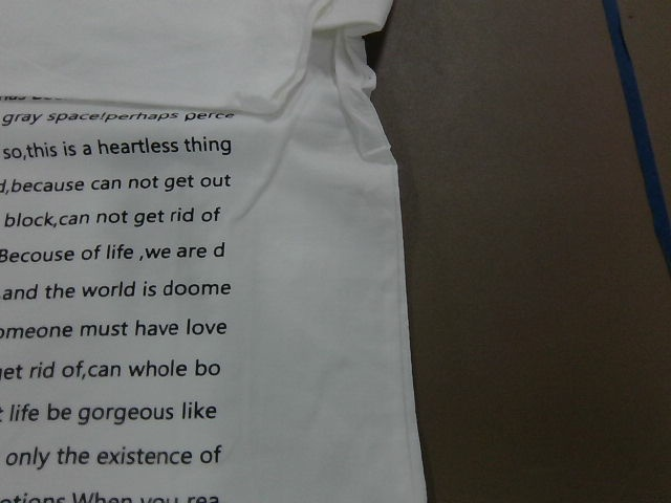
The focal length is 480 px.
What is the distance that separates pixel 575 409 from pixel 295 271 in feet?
0.552

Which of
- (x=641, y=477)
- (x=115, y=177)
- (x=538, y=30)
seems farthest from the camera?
(x=538, y=30)

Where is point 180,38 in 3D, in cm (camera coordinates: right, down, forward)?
(-10.5, -14.3, 32.8)

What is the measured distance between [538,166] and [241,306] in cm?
19.7

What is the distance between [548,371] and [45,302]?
0.284 m

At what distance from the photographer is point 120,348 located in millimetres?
269

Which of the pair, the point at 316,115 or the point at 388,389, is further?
the point at 316,115

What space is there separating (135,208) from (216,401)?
4.94 inches

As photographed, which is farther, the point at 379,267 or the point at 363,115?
the point at 363,115

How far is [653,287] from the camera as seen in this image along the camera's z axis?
0.899 ft

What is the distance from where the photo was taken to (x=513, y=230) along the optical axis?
0.285 metres

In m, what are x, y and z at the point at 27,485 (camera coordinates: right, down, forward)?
(-0.159, 0.122, 0.249)

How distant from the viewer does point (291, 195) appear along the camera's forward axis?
293mm

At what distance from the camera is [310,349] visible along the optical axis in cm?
26.6

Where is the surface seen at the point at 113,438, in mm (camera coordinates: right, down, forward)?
(-118, 100, 256)

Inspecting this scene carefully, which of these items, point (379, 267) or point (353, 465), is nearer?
point (353, 465)

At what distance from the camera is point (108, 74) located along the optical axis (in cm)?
31.9

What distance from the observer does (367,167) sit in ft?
0.962

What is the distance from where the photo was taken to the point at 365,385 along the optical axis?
0.260m

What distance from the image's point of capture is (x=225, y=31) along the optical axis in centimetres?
32.8

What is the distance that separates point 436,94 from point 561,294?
0.145 meters

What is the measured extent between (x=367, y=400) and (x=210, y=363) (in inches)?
3.47

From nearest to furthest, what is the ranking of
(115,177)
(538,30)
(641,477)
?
(641,477), (115,177), (538,30)
